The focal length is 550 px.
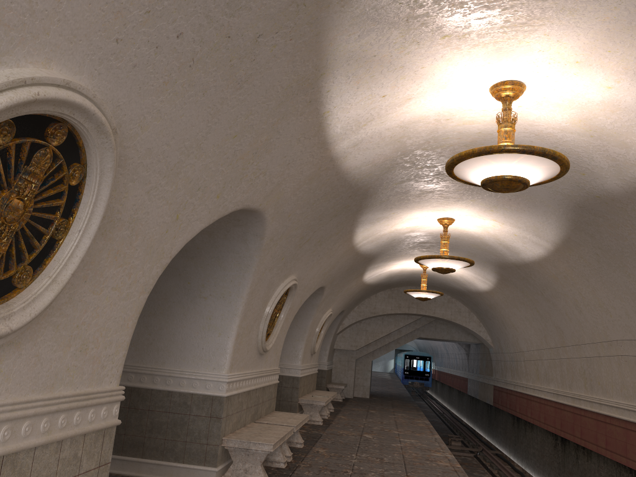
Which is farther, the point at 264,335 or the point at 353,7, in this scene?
the point at 264,335

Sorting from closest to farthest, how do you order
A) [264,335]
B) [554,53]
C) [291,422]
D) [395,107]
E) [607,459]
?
[554,53] < [395,107] < [264,335] < [291,422] < [607,459]

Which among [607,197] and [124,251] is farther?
[607,197]

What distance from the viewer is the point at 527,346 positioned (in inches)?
550

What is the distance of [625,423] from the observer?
8.58m

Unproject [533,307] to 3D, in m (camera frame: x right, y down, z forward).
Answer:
(4.72, 1.52, 12.06)

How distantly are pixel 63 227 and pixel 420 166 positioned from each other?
4834 mm

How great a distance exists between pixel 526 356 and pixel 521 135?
9.98m

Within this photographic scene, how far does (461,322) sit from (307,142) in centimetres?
1490

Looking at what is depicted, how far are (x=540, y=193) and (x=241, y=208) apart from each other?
429 cm

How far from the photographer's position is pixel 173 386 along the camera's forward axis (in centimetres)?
649

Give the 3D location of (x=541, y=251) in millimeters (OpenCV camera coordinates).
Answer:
(3756, 214, 9265)

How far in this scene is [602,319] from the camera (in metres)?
8.90

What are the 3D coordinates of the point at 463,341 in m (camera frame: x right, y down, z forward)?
(5.47, 3.86, 20.69)

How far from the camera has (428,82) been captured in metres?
4.66

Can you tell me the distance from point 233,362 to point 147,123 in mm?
4245

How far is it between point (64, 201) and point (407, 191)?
18.6 ft

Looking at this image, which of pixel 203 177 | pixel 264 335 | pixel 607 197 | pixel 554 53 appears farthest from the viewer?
pixel 264 335

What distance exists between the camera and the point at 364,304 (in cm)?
1891

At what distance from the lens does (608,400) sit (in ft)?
30.1

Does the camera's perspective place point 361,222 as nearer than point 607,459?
Yes

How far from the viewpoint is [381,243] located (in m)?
10.8

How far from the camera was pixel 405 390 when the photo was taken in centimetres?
2723
